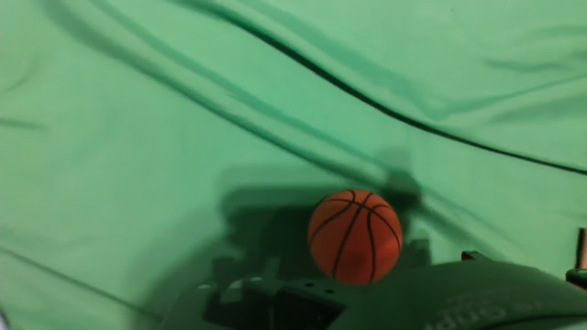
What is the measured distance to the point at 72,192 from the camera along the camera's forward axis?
26.8 centimetres

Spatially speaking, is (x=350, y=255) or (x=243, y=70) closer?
(x=350, y=255)

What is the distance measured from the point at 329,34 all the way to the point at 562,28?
182 mm

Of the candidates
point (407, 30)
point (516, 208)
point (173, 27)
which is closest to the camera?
point (173, 27)

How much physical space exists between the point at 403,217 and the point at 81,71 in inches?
9.42

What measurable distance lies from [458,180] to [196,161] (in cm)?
19.0

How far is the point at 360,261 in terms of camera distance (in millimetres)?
245

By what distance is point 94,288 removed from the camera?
10.73 inches

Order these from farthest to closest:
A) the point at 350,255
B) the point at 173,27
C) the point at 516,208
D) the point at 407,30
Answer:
the point at 516,208 > the point at 407,30 > the point at 173,27 > the point at 350,255

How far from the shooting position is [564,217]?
326 mm

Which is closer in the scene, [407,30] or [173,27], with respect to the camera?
[173,27]

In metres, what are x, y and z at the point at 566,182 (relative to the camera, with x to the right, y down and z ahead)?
(0.208, 0.013, 0.325)

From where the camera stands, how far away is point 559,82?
1.022 feet

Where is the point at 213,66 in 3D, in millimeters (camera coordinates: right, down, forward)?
(-58, -67, 278)

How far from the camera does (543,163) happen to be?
1.050 ft

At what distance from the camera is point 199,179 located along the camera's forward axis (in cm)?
28.0

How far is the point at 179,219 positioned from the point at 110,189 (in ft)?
0.16

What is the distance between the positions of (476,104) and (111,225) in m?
0.27

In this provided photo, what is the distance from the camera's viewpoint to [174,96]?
27.5 cm

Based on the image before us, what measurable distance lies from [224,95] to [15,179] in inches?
5.57

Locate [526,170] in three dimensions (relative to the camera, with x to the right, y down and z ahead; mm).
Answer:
(174, 2, 318)

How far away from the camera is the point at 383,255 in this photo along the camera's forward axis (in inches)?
9.73
